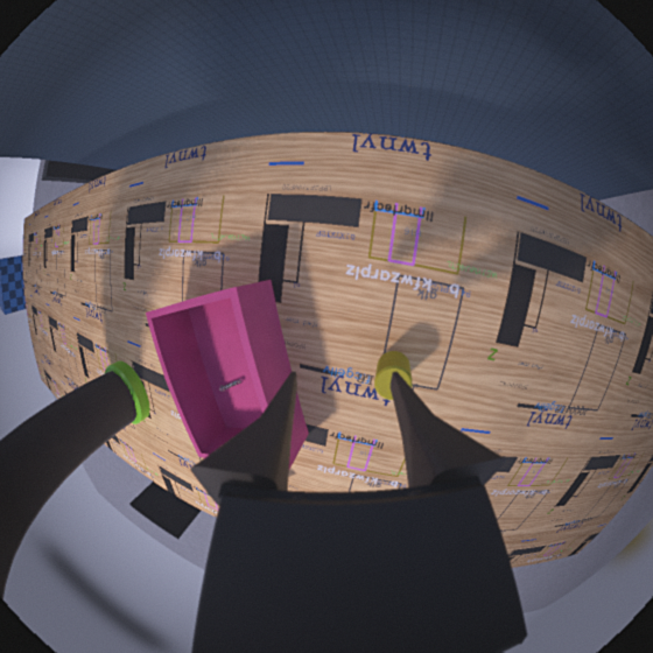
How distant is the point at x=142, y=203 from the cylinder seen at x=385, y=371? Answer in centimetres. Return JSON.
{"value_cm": 29.0}
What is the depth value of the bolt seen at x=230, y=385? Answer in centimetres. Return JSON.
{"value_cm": 22.6}
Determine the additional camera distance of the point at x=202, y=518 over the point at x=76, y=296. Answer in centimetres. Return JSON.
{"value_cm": 161.0}
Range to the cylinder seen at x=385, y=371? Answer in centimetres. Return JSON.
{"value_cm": 16.3}
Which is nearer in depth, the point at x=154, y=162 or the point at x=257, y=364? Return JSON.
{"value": "point at x=257, y=364"}
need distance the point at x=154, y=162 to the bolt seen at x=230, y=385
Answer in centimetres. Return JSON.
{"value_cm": 24.8}
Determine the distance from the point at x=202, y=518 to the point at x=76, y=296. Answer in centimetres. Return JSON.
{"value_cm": 263.8}
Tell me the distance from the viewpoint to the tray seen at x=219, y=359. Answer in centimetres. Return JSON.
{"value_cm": 22.8}
